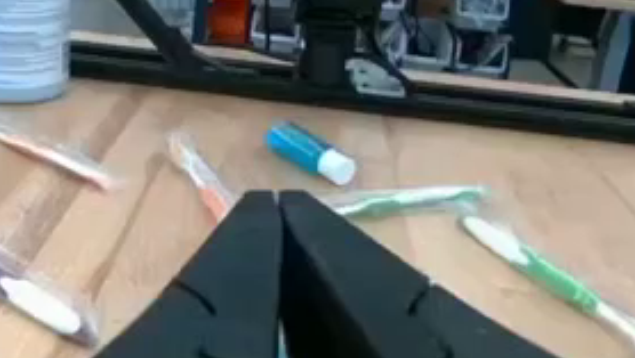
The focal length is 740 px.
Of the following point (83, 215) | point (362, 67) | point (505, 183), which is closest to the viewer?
point (83, 215)

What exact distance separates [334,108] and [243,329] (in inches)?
27.79

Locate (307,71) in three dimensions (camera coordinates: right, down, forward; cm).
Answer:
(-1.3, -11.2, 77.1)

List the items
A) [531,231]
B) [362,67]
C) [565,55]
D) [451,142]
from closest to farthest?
1. [531,231]
2. [451,142]
3. [362,67]
4. [565,55]

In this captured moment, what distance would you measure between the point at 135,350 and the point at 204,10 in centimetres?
276.5

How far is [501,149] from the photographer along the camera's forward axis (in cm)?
72.2

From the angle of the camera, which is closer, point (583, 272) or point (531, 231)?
point (583, 272)

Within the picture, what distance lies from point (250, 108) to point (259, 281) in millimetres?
664

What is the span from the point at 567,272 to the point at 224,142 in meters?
0.287

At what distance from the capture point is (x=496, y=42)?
235.4 cm

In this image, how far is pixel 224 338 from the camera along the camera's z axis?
0.065 meters

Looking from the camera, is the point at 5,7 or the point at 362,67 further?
the point at 362,67

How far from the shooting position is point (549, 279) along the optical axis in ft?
1.643

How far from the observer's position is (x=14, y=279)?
40.0 centimetres

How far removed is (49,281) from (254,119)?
32.7cm

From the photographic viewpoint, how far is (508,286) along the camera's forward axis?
496mm

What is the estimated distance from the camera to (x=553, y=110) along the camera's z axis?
811 mm

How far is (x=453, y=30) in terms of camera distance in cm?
236.1

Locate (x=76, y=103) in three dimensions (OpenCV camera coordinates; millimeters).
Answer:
(-230, -71, 680)

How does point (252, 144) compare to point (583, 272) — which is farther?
point (252, 144)

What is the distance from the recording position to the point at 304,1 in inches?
28.98

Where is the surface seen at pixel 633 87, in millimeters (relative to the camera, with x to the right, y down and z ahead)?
(1038, -314, 2634)

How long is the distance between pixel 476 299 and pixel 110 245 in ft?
0.740
